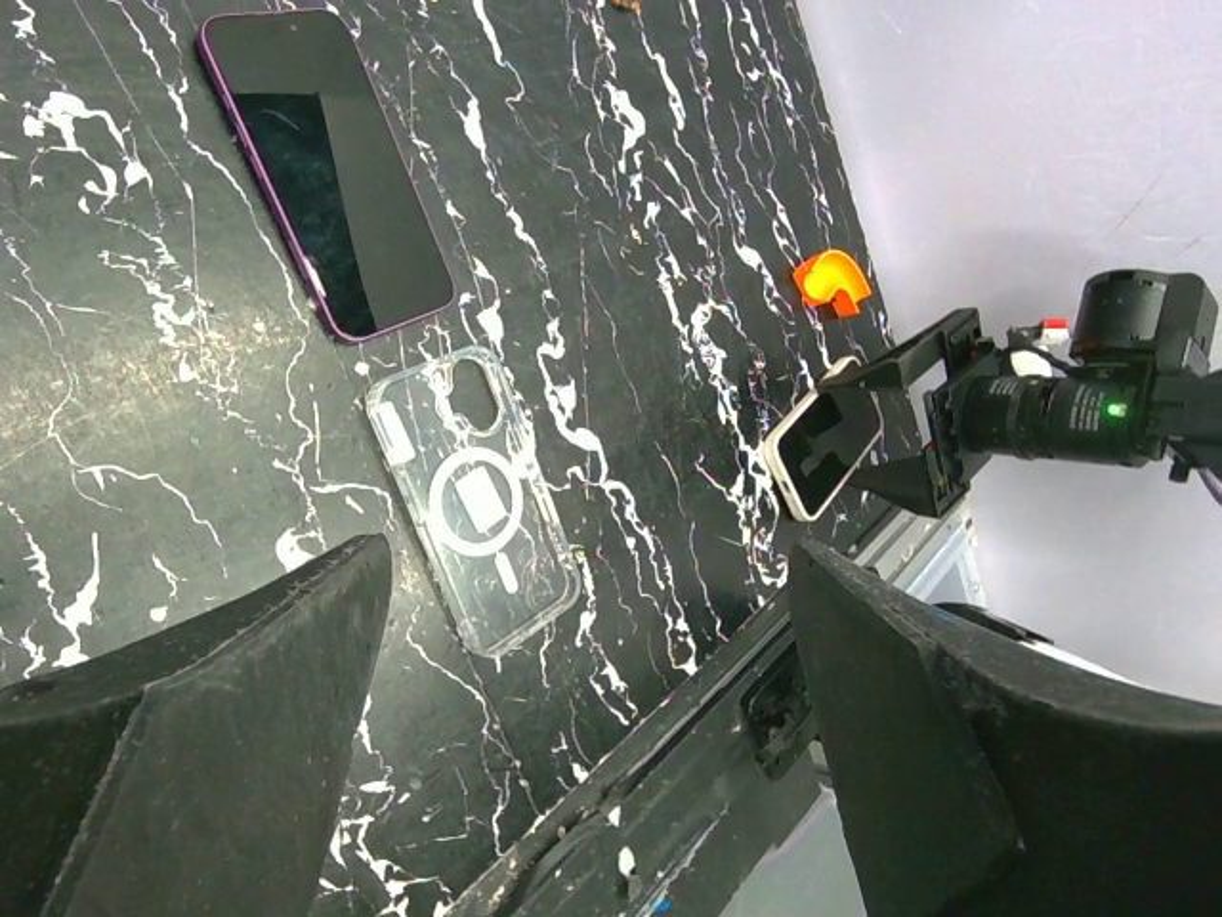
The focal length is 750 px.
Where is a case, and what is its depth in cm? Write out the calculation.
Location: (472, 488)
Endpoints: (424, 364), (537, 630)
Span in pixels = sqrt((537 - 424)**2 + (630 - 364)**2) = 289 px
Physical span ~ 15.2 cm
Depth = focal length * physical span / span in pixels = 750 * 15.2 / 289 = 39.4 cm
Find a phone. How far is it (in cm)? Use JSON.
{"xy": [291, 77], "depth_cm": 33.7}
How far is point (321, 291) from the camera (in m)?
0.339
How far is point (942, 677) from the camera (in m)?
0.086
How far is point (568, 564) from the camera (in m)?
0.424
